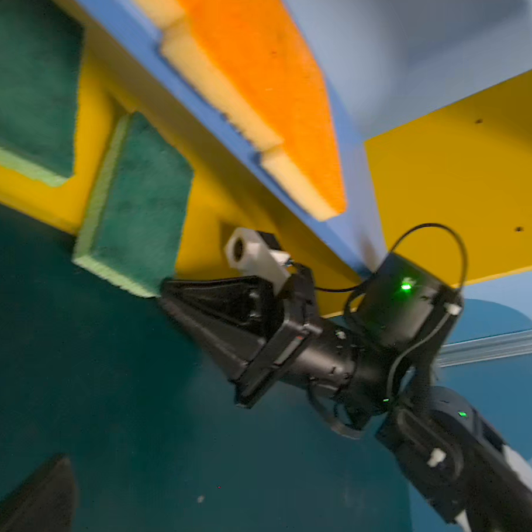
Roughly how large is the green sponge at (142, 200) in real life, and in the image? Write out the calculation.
Actual size ≈ 11.0 cm
Endpoints: (116, 284), (162, 138)
Apparent size = sqrt((162 - 116)^2 + (284 - 138)^2) = 153 px
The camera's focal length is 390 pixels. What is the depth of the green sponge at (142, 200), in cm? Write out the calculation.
Distance = focal length * actual size / apparent size = 390 * 11.0 / 153 = 28.0 cm
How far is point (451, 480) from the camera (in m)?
0.243
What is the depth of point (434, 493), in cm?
24.9
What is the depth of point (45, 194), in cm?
23.7
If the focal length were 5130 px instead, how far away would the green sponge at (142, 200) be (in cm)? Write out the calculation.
Distance = focal length * actual size / apparent size = 5130 * 11.0 / 153 = 368.8 cm
